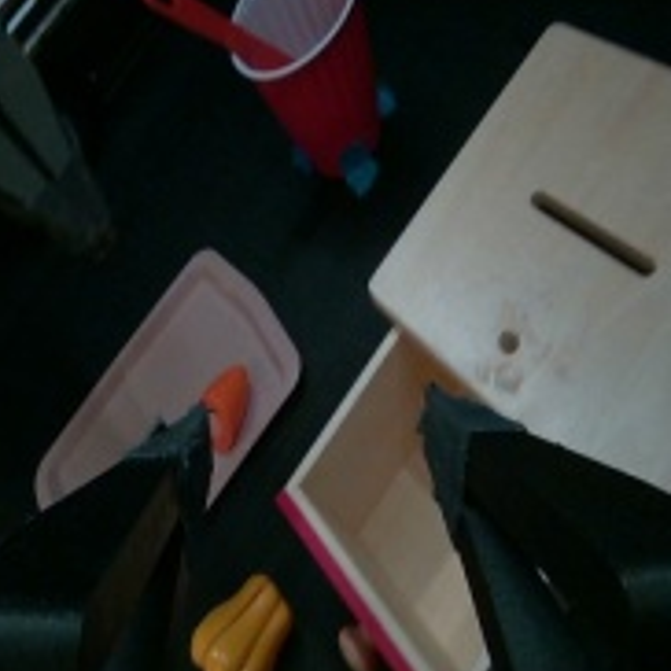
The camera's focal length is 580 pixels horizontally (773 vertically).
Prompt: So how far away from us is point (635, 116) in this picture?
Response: 28.7 cm

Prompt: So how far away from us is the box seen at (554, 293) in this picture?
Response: 27.1 cm

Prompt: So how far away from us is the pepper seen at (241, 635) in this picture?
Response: 34.5 cm

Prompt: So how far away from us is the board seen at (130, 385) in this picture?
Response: 51.5 cm

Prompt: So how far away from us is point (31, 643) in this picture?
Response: 6.7 cm

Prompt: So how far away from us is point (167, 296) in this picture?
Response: 52.1 cm

